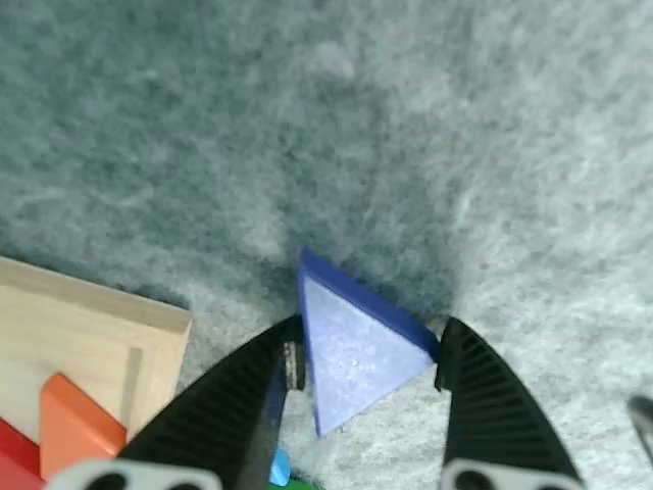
- What's the camera's distance to point (255, 37) in millimetres? Digits only.
= 87
- Point (358, 453) nearer to the lens than the dark blue triangle at pixel (352, 359)? True or false?
= False.
- camera to point (148, 401) distance pls
[millimetres] Digits only.
= 136
- Judge whether point (602, 21) lies more than 200 millimetres away from the camera. True or false?
= False.
- Estimate the distance between the camera and point (224, 172). [millimetres] Digits only.
= 102
